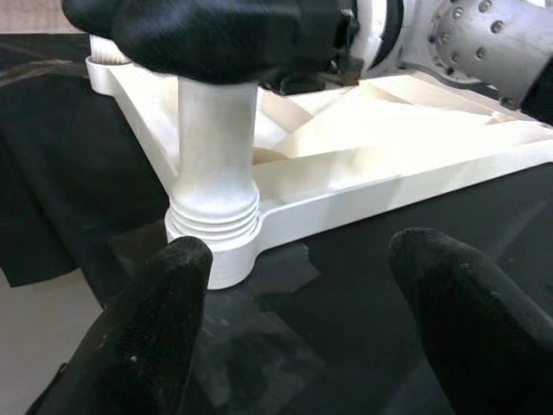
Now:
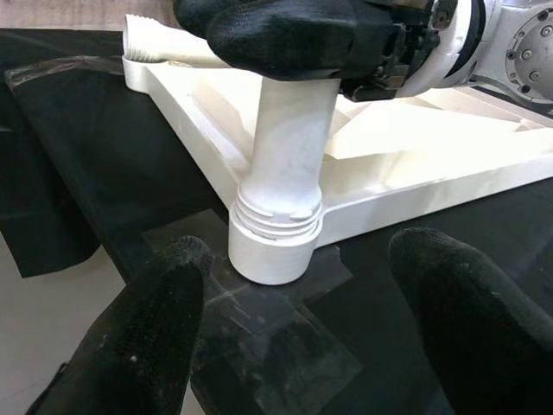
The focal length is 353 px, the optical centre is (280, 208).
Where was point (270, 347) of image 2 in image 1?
[233, 350]
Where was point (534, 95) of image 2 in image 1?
moved
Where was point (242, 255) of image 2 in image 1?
hidden
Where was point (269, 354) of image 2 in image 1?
[230, 357]
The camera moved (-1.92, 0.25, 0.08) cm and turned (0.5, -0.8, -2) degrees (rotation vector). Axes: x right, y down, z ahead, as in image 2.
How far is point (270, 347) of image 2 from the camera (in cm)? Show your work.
In image 1: (233, 350)
Lens distortion: small
Without the rotation = (233, 350) rotated by (-0.5, 0.8, 2) degrees = (233, 352)
Disparity in x = 233 - 270 = -37 px
Pixels from centre = 233 - 280 = -47 px
Depth = (focal length · move right - pixels from centre · move ahead) / disparity = (353 · (-1.92) - (-47) · 0.08) / (-37) = (-677.76 - (-3.76)) / (-37) = -674 / (-37) = 18.2 cm
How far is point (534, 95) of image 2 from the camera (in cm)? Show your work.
In image 1: it moved, so can't triangulate
Depth ≈ 18.1 cm
